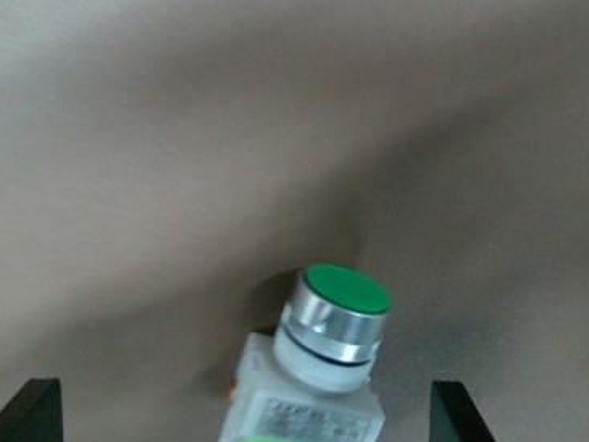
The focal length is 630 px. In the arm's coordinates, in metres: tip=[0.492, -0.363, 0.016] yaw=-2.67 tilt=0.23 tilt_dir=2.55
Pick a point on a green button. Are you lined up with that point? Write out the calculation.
Green button: at (312, 402)
Where the gripper would land: (248, 394)
Offset right in the image ≈ 0.017 m
Offset up in the image ≈ -0.001 m
Image right, in the arm's axes = (cos(yaw), sin(yaw)) = (cos(-2.67), sin(-2.67)) = (-0.891, -0.454)
Image up, in the arm's axes = (-sin(yaw), cos(yaw)) = (0.454, -0.891)
Move = offset right × image right + offset up × image up = 0.017 × (-0.891, -0.454) + (-0.001) × (0.454, -0.891) = (-0.016, -0.007) m
Target = tip + move = (0.492, -0.363) + (-0.016, -0.007) = (0.476, -0.370) m
Distance to move = √((-0.016)² + (-0.007)²) = 0.017 m
Lined up (within 0.02 m)? 0.017 < 0.02, so yes
